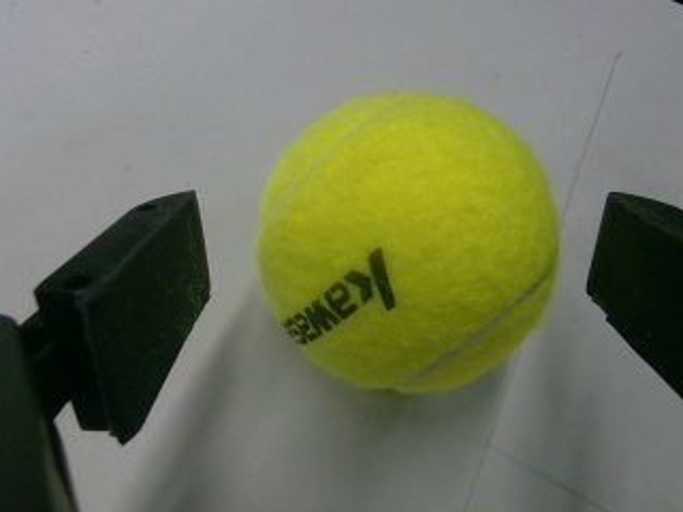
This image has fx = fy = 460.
Determine whether the ball is narrower than 3 cm.
Answer:
no
